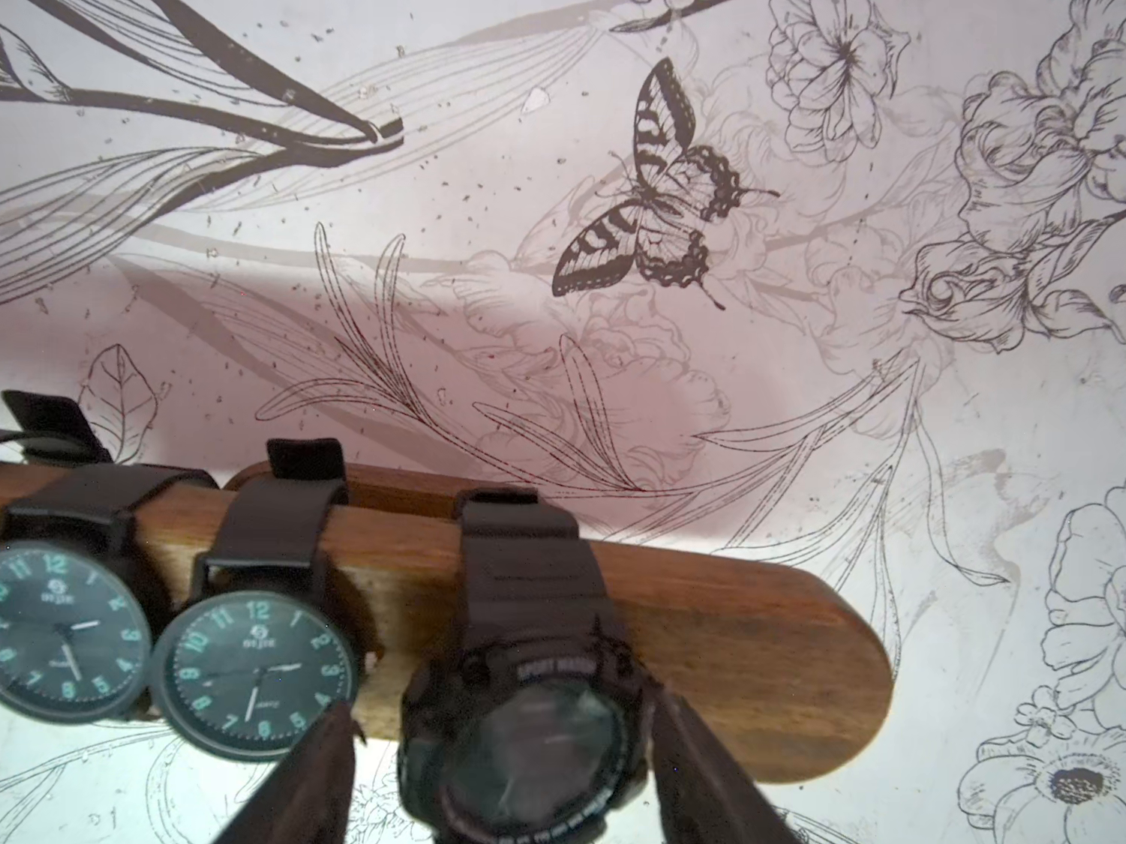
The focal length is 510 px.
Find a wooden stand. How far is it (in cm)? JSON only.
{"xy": [744, 632], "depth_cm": 10.8}
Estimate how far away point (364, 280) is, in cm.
19.2
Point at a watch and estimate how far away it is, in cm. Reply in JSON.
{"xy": [259, 650], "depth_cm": 10.1}
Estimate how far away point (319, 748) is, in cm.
8.1
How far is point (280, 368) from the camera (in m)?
0.19
